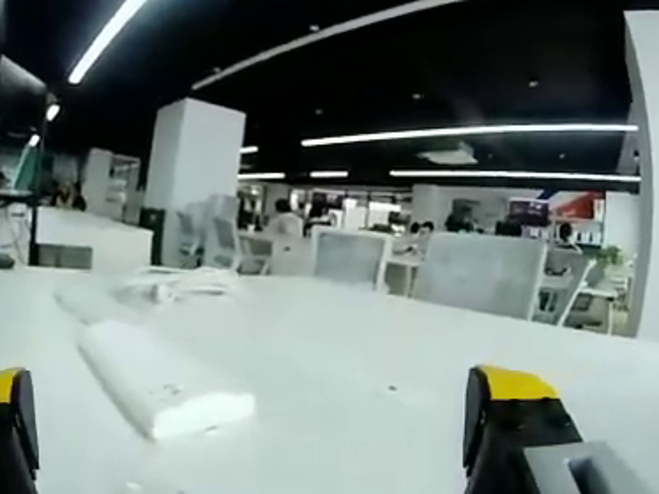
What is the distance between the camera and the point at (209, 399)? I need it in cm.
25.3 cm.
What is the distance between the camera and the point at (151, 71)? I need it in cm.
390.9 cm.
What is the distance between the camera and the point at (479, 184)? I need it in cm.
460.7 cm.
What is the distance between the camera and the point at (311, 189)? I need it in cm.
519.5 cm.
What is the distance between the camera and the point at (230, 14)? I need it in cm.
281.9 cm.
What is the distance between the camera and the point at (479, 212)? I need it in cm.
454.5 cm.
